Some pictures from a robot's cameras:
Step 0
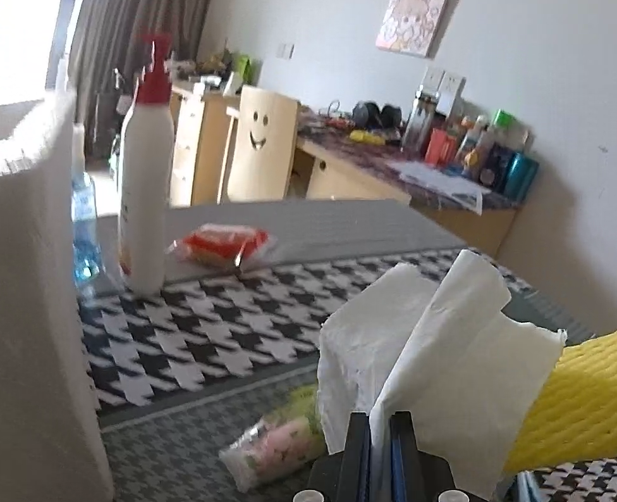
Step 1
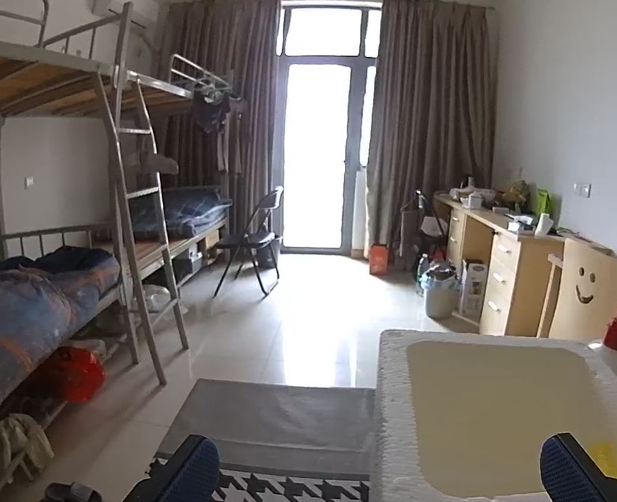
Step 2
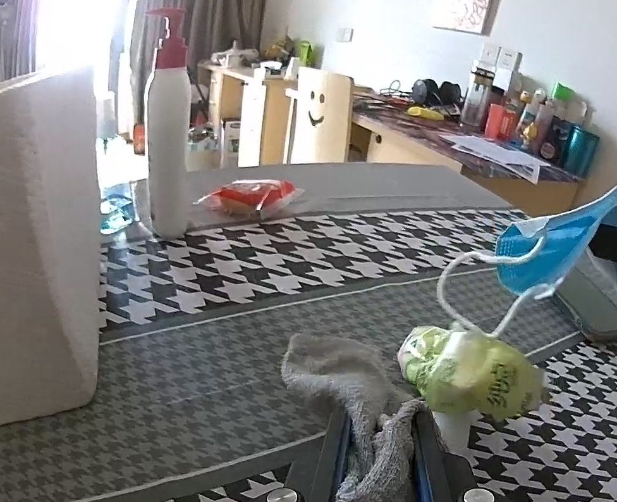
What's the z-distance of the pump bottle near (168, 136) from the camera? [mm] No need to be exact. I'd say 289 mm.
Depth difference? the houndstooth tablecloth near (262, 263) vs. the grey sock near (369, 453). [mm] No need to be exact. My estimate is 221 mm.
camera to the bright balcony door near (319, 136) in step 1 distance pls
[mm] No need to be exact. Its depth is about 3704 mm.
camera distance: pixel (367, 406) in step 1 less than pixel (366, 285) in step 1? Yes
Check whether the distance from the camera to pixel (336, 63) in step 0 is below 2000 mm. Yes
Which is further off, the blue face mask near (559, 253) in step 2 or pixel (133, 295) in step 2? Looks like pixel (133, 295) in step 2.
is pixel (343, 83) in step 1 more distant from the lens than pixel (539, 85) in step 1 Yes
